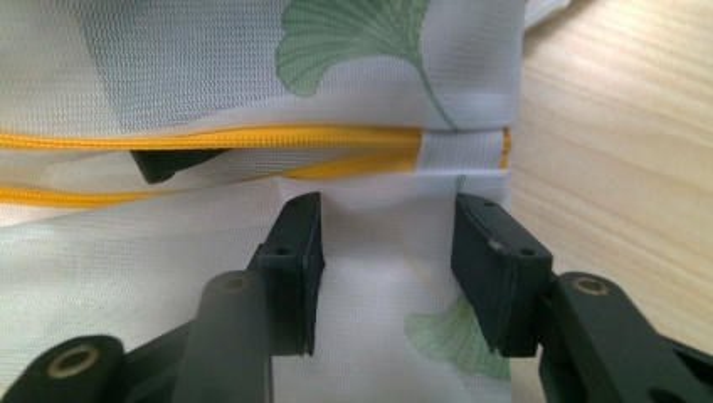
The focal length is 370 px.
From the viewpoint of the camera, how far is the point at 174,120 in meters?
0.117

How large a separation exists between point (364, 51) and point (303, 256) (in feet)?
0.241

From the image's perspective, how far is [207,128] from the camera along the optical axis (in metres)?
0.118

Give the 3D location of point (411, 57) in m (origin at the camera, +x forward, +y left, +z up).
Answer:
(0.118, -0.018, 0.046)

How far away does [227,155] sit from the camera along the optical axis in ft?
0.362

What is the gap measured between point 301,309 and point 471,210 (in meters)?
0.048

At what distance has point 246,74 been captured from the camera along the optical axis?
0.373 ft

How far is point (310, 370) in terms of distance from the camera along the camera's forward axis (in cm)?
11.4

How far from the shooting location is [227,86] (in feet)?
0.375

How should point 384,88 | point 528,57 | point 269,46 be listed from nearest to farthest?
point 269,46
point 384,88
point 528,57

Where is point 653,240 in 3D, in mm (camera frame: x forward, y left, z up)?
(122, -100, -13)

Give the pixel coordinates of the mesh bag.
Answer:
(253, 76)

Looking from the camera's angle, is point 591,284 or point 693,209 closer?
point 591,284

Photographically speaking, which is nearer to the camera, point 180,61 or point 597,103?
point 180,61

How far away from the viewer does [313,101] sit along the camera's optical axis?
0.118 metres

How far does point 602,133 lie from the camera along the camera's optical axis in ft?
0.440

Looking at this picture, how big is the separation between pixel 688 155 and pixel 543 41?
67mm

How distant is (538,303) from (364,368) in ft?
0.200
